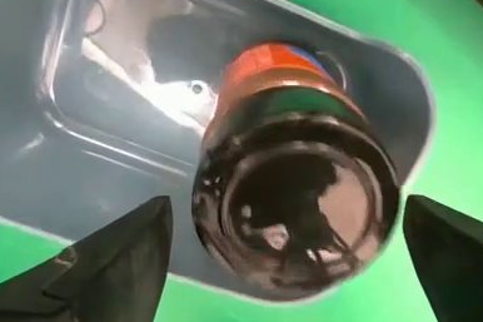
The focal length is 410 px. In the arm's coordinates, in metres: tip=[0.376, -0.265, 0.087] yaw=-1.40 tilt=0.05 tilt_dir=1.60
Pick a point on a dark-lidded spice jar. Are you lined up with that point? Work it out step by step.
Dark-lidded spice jar: pixel (298, 207)
Going straight down, the gripper lands at: (299, 217)
Offset right in the picture ≈ -0.002 m
Offset up in the picture ≈ 0.016 m
Picture right, in the arm's axes = (cos(yaw), sin(yaw)) = (cos(-1.40), sin(-1.40)) = (0.170, -0.985)
Picture up, in the arm's axes = (-sin(yaw), cos(yaw)) = (0.985, 0.170)
Move = offset right × picture right + offset up × picture up = -0.002 × (0.170, -0.985) + 0.016 × (0.985, 0.170) = (0.015, 0.005) m
New position = tip + move = (0.376, -0.265) + (0.015, 0.005) = (0.391, -0.260) m
Distance to move = √(0.015² + 0.005²) = 0.016 m
Lined up (within 0.02 m)? 0.016 < 0.02, so yes
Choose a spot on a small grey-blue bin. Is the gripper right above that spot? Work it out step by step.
Small grey-blue bin: pixel (13, 113)
Going straight down, the gripper lands at: (299, 217)
Offset right in the picture ≈ -0.112 m
Offset up in the picture ≈ 0.012 m
Picture right, in the arm's axes = (cos(yaw), sin(yaw)) = (cos(-1.40), sin(-1.40)) = (0.170, -0.985)
Picture up, in the arm's axes = (-sin(yaw), cos(yaw)) = (0.985, 0.170)
Move = offset right × picture right + offset up × picture up = -0.112 × (0.170, -0.985) + 0.012 × (0.985, 0.170) = (-0.007, 0.112) m
New position = tip + move = (0.376, -0.265) + (-0.007, 0.112) = (0.369, -0.153) m
Distance to move = √((-0.007)² + 0.112²) = 0.112 m
Lined up (within 0.02 m)? 0.112 ≥ 0.02, so no
